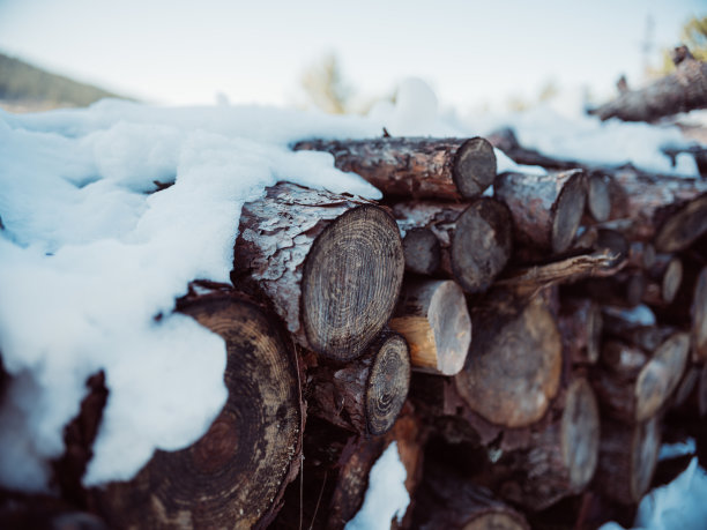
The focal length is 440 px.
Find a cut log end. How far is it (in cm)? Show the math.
Pixel: (351, 282)
Endpoints: (329, 357), (373, 207)
Apparent span = sqrt((373 - 329)^2 + (357 - 207)^2) = 156 px
Real span: about 20.0 cm
Depth = focal length * real span / apparent span = 440 * 20.0 / 156 = 56.4 cm
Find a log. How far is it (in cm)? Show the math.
Pixel: (416, 165)
Endpoints: (296, 149), (495, 172)
Apparent span = sqrt((495 - 296)^2 + (172 - 149)^2) = 200 px
Real span: about 35.7 cm
Depth = focal length * real span / apparent span = 440 * 35.7 / 200 = 78.5 cm
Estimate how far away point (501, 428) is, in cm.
89.8
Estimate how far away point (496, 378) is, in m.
0.870
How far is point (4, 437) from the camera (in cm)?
40.3
